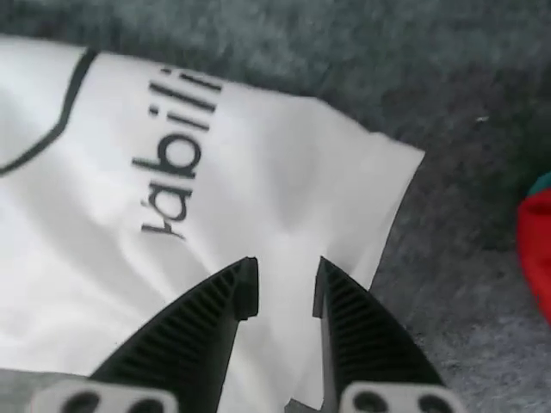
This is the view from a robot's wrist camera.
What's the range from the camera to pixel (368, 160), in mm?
130 millimeters.
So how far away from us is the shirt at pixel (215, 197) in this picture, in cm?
13.9 centimeters.
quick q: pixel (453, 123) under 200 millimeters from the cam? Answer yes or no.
Yes.
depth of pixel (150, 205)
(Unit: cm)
14.2 centimeters.
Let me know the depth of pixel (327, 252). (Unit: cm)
14.5 centimeters.
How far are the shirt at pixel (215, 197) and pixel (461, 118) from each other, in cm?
8.5 centimeters.
